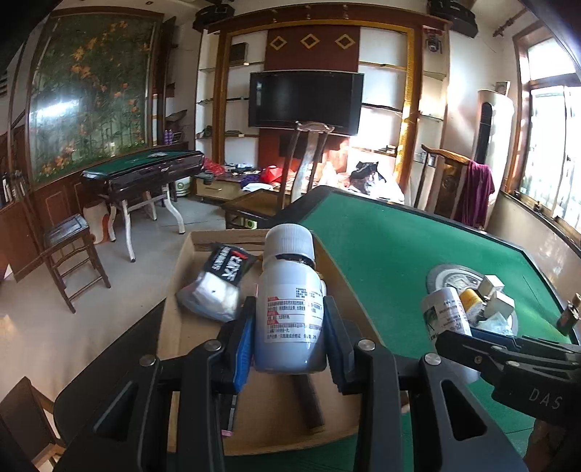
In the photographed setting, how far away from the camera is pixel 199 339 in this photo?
0.208 meters

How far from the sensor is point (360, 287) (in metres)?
0.324

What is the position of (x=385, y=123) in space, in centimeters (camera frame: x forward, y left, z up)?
(183.7, -94.9, 119.0)

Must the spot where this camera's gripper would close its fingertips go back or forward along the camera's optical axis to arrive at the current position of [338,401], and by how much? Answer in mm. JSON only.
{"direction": "forward", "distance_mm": 35}

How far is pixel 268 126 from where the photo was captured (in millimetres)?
2198

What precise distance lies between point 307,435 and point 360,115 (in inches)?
88.86

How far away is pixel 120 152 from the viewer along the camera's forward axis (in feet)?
6.721

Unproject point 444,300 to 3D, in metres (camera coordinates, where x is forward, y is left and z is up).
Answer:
(0.133, -0.115, -0.042)

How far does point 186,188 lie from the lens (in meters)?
2.671

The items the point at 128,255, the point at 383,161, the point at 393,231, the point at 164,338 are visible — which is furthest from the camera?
the point at 383,161

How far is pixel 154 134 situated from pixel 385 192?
304.3 centimetres

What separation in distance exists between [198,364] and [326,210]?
1.822ft

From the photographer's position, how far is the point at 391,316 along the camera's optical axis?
0.887 ft

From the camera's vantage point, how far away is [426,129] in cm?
162.5

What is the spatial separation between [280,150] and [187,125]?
1504mm

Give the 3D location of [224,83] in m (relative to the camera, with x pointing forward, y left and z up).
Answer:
(2.158, 0.804, 1.992)

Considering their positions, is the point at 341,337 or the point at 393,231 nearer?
the point at 341,337

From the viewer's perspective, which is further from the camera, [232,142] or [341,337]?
[232,142]

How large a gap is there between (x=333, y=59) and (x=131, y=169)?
6.908 ft

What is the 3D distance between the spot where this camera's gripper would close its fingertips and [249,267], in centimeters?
16.8

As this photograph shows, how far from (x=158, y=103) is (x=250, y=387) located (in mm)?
3506

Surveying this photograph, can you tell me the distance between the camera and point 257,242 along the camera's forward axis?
1.162ft

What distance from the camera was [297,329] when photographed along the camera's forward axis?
0.087m

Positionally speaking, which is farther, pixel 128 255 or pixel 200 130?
pixel 200 130

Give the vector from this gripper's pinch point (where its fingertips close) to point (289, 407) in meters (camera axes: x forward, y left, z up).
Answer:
(0.027, 0.000, -0.109)

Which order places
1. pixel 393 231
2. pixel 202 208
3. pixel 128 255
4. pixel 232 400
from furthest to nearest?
pixel 202 208 > pixel 128 255 > pixel 393 231 > pixel 232 400

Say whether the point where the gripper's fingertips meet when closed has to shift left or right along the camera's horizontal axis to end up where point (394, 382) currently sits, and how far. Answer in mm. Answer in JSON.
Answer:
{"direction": "right", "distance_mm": 33}
